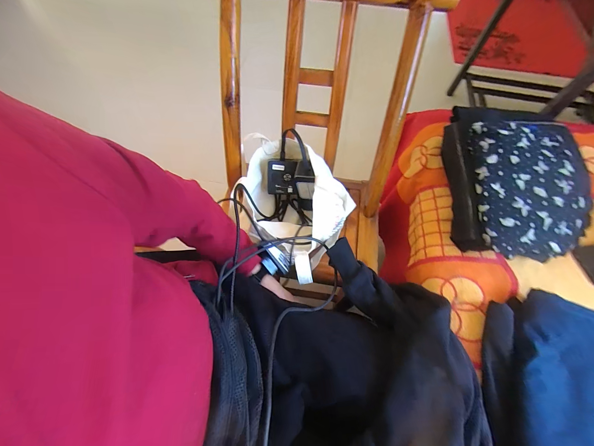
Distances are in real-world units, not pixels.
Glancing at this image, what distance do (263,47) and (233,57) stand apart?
212 millimetres

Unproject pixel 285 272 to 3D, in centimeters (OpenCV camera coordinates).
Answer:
(-2.1, 8.9, 46.1)

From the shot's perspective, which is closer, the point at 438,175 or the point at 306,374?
the point at 306,374

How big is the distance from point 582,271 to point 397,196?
38.5 cm

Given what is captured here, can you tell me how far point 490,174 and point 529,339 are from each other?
0.28 m

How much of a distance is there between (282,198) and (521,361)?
1.689 ft

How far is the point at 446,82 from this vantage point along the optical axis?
137.9cm

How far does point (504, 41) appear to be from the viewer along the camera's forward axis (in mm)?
1642

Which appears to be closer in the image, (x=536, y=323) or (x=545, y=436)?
(x=545, y=436)

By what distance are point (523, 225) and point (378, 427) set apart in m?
0.40

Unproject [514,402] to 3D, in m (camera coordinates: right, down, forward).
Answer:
(0.294, 0.242, 0.349)

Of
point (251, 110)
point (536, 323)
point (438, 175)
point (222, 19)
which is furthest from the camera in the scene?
point (251, 110)

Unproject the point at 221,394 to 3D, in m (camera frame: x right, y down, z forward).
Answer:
(-0.081, 0.183, 0.276)

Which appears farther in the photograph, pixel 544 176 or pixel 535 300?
pixel 544 176

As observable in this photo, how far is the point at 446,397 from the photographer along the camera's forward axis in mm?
306

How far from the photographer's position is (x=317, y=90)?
20.87 inches

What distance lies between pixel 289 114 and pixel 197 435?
560 mm

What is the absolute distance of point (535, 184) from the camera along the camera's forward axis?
46.4cm

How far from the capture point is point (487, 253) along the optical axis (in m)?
0.48

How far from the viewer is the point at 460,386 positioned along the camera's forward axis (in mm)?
311

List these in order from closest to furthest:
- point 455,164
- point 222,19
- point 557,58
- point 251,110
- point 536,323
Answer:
point 536,323 < point 222,19 < point 455,164 < point 251,110 < point 557,58

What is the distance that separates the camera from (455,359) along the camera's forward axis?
0.33 metres

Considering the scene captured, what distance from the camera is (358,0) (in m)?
0.44
